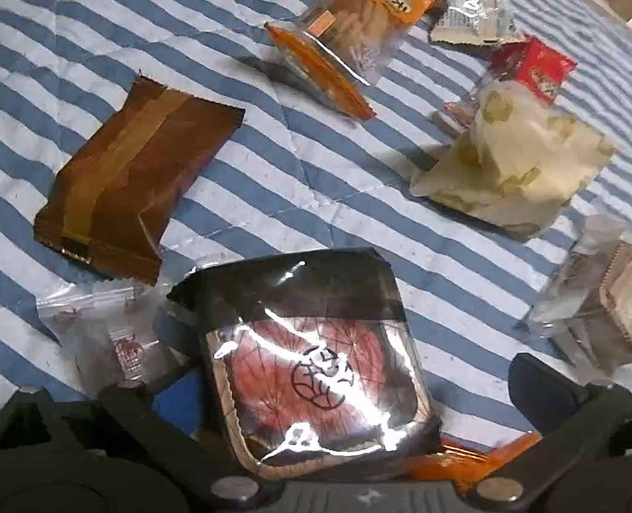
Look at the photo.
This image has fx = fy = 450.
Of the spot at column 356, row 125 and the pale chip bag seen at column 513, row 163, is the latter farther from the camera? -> Nope.
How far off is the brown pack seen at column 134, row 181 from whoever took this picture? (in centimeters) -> I'd say 14.7 cm.
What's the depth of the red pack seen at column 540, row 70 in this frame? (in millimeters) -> The camera is 231 mm from the red pack seen at column 540, row 70.
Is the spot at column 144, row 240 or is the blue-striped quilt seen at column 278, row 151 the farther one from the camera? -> The blue-striped quilt seen at column 278, row 151 lies farther out.
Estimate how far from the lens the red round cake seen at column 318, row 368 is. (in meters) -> Roughly 0.121 m.
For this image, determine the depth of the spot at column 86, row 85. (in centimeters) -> 16.7 cm.
